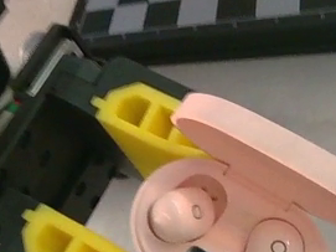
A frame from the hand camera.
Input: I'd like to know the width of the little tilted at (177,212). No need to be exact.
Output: Roughly 0.02 m
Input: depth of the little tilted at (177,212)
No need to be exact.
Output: Roughly 0.14 m
